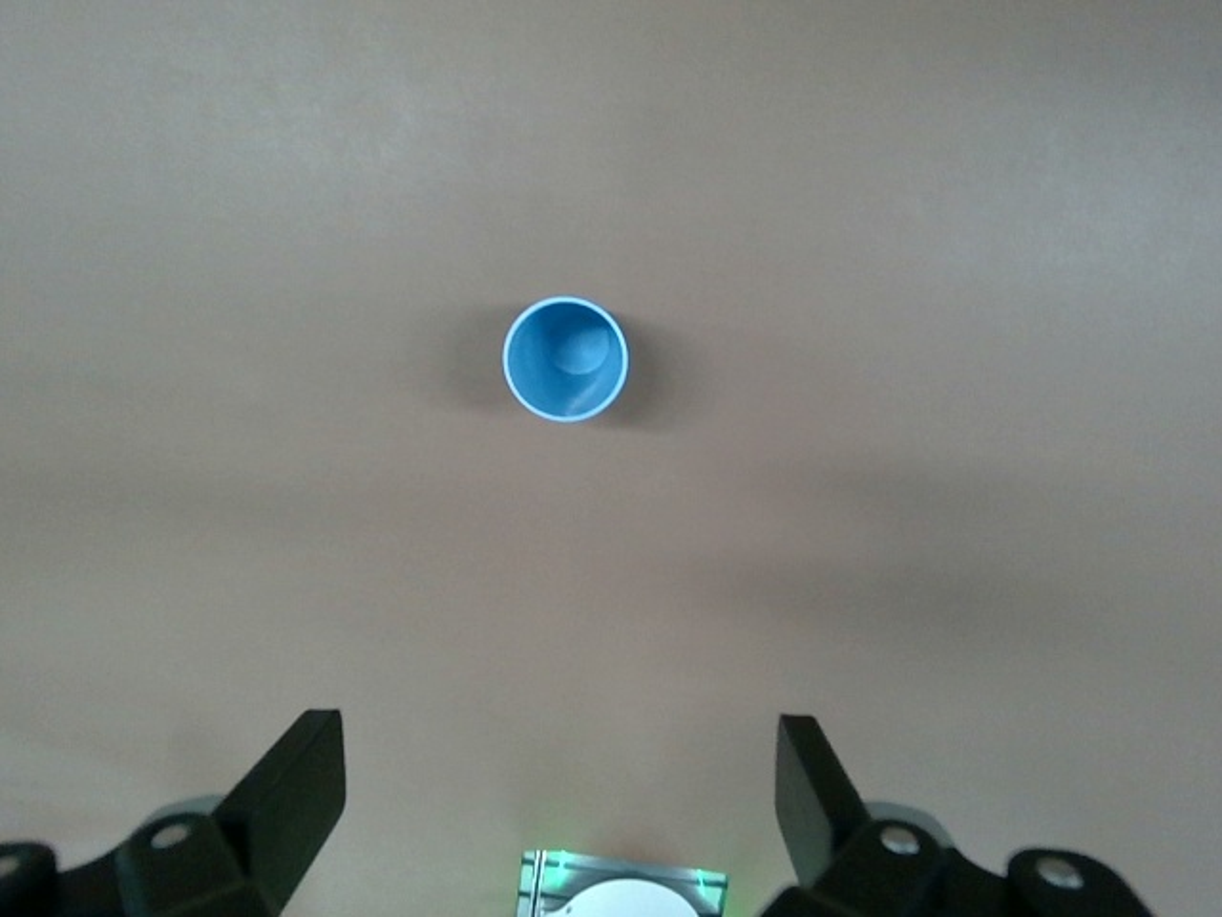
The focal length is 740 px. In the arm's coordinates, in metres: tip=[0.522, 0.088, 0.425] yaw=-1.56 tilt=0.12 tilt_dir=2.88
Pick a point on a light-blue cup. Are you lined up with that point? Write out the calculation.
Light-blue cup: at (566, 348)
Going straight down, the gripper lands at: (613, 411)
Gap right in the picture: about -0.035 m
Gap up in the picture: about 0.049 m
Picture right, in the arm's axes = (cos(yaw), sin(yaw)) = (cos(-1.56), sin(-1.56)) = (0.011, -1.000)
Picture up, in the arm's axes = (-sin(yaw), cos(yaw)) = (1.000, 0.011)
Move = gap right * picture right + gap up * picture up = -0.035 * (0.011, -1.000) + 0.049 * (1.000, 0.011) = (0.049, 0.036) m
Goal = tip + move = (0.522, 0.088) + (0.049, 0.036) = (0.571, 0.124) m
Distance to move = sqrt(0.049^2 + 0.036^2) = 0.061 m
Lined up (within 0.02 m)? 0.061 >= 0.02, so no
